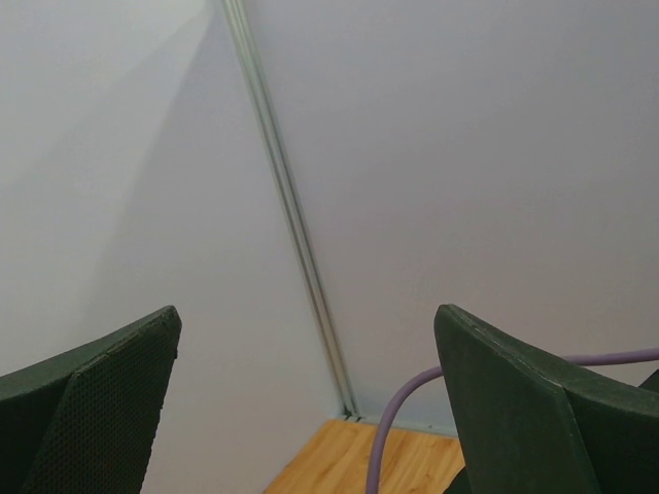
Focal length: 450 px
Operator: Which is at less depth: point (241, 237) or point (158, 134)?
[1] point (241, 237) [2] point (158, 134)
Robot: 2
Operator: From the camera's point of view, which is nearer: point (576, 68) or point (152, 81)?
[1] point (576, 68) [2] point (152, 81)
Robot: 1
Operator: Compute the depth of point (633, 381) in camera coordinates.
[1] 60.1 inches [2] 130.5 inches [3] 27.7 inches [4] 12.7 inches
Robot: 3
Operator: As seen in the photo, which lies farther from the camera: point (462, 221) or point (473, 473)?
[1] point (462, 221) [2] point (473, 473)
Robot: 1
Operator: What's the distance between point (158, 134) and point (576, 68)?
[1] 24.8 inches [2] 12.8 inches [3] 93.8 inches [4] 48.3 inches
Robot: 1
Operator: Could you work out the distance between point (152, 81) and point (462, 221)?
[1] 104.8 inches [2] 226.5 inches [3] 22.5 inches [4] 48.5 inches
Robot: 3
